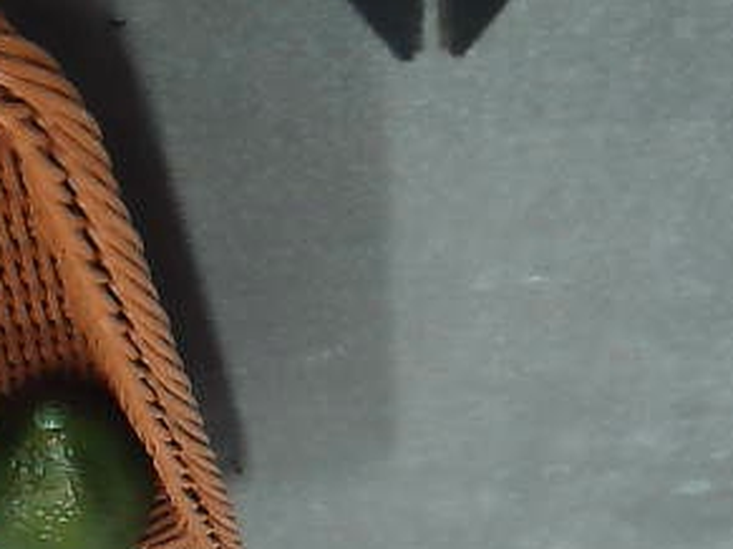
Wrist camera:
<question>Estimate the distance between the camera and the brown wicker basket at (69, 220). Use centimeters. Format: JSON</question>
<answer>{"value_cm": 23.4}</answer>
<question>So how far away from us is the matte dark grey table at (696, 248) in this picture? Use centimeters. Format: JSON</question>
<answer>{"value_cm": 36.0}</answer>
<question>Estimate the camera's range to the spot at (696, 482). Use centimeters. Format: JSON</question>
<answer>{"value_cm": 51.8}</answer>
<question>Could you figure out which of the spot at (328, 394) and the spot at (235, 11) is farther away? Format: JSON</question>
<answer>{"value": "spot at (328, 394)"}</answer>
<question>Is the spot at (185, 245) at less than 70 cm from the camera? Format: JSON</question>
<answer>{"value": true}</answer>
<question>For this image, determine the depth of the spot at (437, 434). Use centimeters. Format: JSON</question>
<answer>{"value_cm": 45.8}</answer>
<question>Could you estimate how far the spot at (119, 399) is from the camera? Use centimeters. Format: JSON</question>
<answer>{"value_cm": 36.2}</answer>
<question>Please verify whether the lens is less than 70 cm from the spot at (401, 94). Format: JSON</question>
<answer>{"value": true}</answer>
